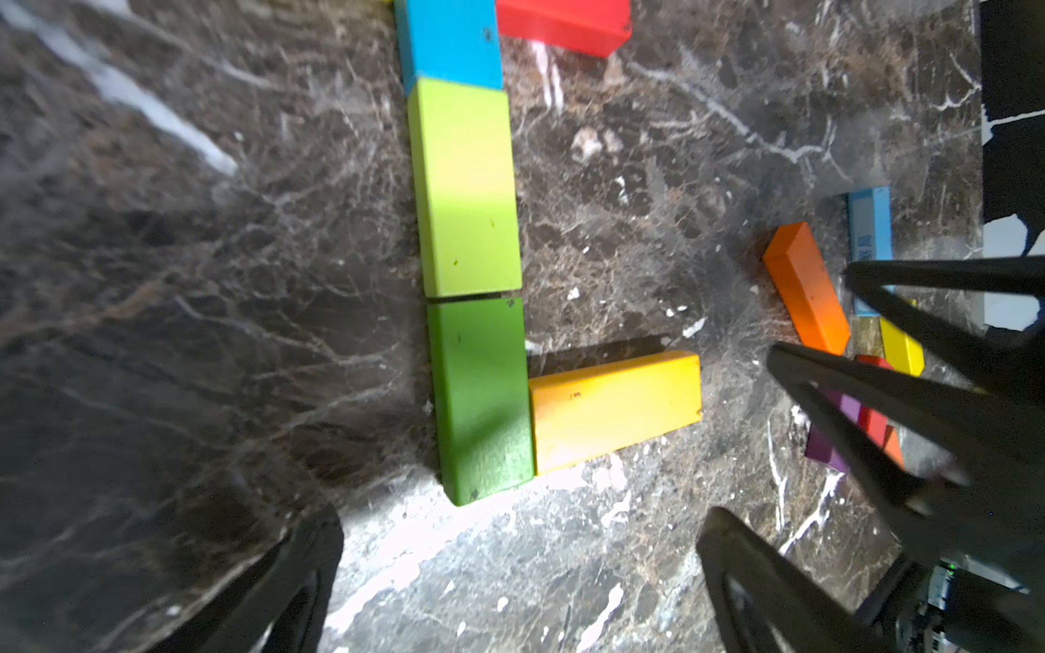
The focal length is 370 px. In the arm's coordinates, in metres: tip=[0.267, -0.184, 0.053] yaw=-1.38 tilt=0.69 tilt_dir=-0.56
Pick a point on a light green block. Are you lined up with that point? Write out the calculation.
Light green block: pixel (459, 116)
Spot straight below the gripper: (475, 486)
Gap right in the picture: about -0.007 m
Gap up in the picture: about 0.108 m
Picture right, in the arm's axes = (cos(yaw), sin(yaw)) = (cos(-1.38), sin(-1.38)) = (0.190, -0.982)
Picture up, in the arm's axes = (-sin(yaw), cos(yaw)) = (0.982, 0.190)
Move = gap right * picture right + gap up * picture up = -0.007 * (0.190, -0.982) + 0.108 * (0.982, 0.190) = (0.105, 0.027) m
New position = tip + move = (0.267, -0.184) + (0.105, 0.027) = (0.372, -0.157) m
Distance to move = sqrt(0.105^2 + 0.027^2) = 0.108 m
Lined up (within 0.02 m)? 0.108 >= 0.02, so no
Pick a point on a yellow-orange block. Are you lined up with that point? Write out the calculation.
Yellow-orange block: pixel (607, 406)
Spot straight below the gripper: (475, 486)
Gap right in the picture: about 0.055 m
Gap up in the picture: about 0.019 m
Picture right, in the arm's axes = (cos(yaw), sin(yaw)) = (cos(-1.38), sin(-1.38)) = (0.190, -0.982)
Picture up, in the arm's axes = (-sin(yaw), cos(yaw)) = (0.982, 0.190)
Move = gap right * picture right + gap up * picture up = 0.055 * (0.190, -0.982) + 0.019 * (0.982, 0.190) = (0.029, -0.050) m
New position = tip + move = (0.267, -0.184) + (0.029, -0.050) = (0.296, -0.234) m
Distance to move = sqrt(0.029^2 + (-0.050)^2) = 0.058 m
Lined up (within 0.02 m)? 0.058 >= 0.02, so no
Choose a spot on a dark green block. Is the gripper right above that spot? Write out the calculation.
Dark green block: pixel (477, 334)
Spot straight below the gripper: (475, 486)
Gap right in the picture: about 0.000 m
Gap up in the picture: about 0.046 m
Picture right, in the arm's axes = (cos(yaw), sin(yaw)) = (cos(-1.38), sin(-1.38)) = (0.190, -0.982)
Picture up, in the arm's axes = (-sin(yaw), cos(yaw)) = (0.982, 0.190)
Move = gap right * picture right + gap up * picture up = 0.000 * (0.190, -0.982) + 0.046 * (0.982, 0.190) = (0.045, 0.009) m
New position = tip + move = (0.267, -0.184) + (0.045, 0.009) = (0.312, -0.175) m
Distance to move = sqrt(0.045^2 + 0.009^2) = 0.046 m
Lined up (within 0.02 m)? 0.046 >= 0.02, so no
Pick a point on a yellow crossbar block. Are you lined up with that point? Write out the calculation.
Yellow crossbar block: pixel (905, 355)
Spot straight below the gripper: (475, 486)
Gap right in the picture: about 0.374 m
Gap up in the picture: about 0.023 m
Picture right, in the arm's axes = (cos(yaw), sin(yaw)) = (cos(-1.38), sin(-1.38)) = (0.190, -0.982)
Picture up, in the arm's axes = (-sin(yaw), cos(yaw)) = (0.982, 0.190)
Move = gap right * picture right + gap up * picture up = 0.374 * (0.190, -0.982) + 0.023 * (0.982, 0.190) = (0.094, -0.363) m
New position = tip + move = (0.267, -0.184) + (0.094, -0.363) = (0.361, -0.547) m
Distance to move = sqrt(0.094^2 + (-0.363)^2) = 0.375 m
Lined up (within 0.02 m)? 0.375 >= 0.02, so no
